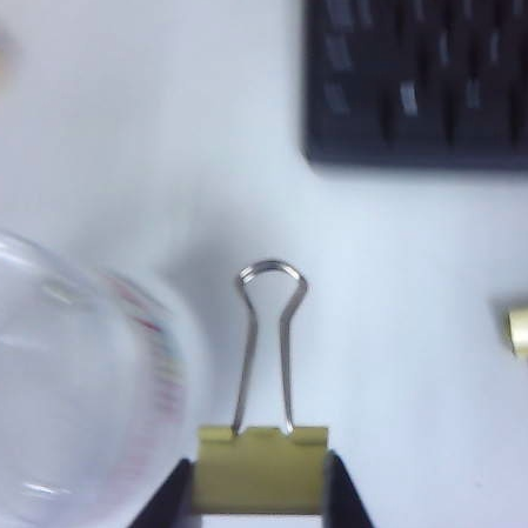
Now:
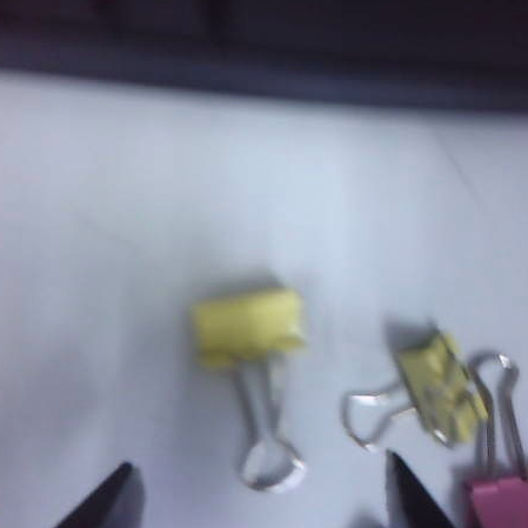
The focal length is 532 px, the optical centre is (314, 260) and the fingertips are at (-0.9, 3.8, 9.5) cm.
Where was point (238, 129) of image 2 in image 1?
out of view
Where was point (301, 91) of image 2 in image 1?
out of view
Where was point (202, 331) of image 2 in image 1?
[515, 328]
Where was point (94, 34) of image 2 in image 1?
[441, 142]
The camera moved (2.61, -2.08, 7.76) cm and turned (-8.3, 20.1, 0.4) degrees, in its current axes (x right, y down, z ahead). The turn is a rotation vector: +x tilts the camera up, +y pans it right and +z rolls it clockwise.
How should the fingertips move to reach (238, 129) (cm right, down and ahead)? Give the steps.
In image 1: out of view, so can't triangulate
Estimated depth: about 13.8 cm
Right of the camera = (x - centre x) * depth / focal length = (238 - 314) * 13.8 / 532 = -2.0 cm
Down from the camera = (y - centre y) * depth / focal length = (129 - 260) * 13.8 / 532 = -3.4 cm
Offset = (right, down, depth) - fingertips = (-2.0, -3.4, 13.8) - (-0.9, 3.8, 9.5) = (-1.1, -7.2, 4.3) cm
Between the fingers? no
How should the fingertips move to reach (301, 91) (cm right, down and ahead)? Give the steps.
In image 1: out of view, so can't triangulate
Estimated depth: about 13.0 cm
Right of the camera = (x - centre x) * depth / focal length = (301 - 314) * 13.0 / 532 = -0.3 cm
Down from the camera = (y - centre y) * depth / focal length = (91 - 260) * 13.0 / 532 = -4.1 cm
Offset = (right, down, depth) - fingertips = (-0.3, -4.1, 13.0) - (-0.9, 3.8, 9.5) = (0.6, -7.9, 3.5) cm
Between the fingers? no
